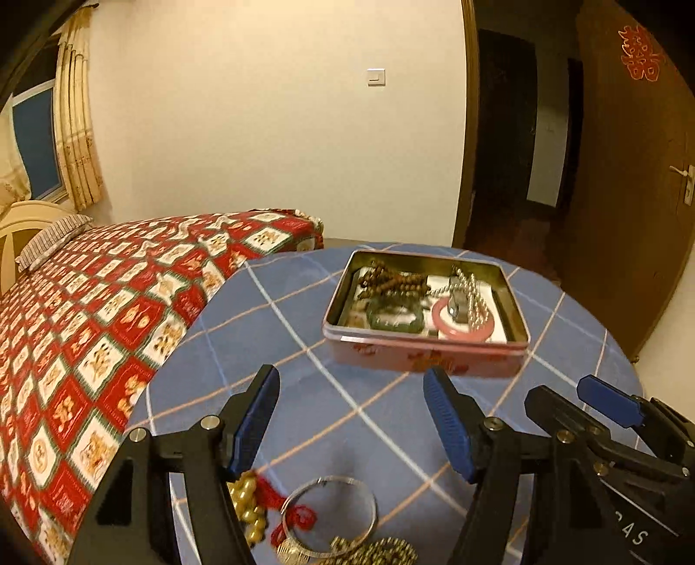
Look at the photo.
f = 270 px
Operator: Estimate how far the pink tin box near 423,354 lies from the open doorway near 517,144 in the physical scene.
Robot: 3030 mm
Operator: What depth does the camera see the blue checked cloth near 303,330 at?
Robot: 298 mm
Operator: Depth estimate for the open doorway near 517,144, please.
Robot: 2071 mm
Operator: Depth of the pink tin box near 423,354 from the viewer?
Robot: 229 mm
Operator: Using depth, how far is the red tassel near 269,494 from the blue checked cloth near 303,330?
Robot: 181 mm
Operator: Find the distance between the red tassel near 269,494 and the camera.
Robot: 153 mm
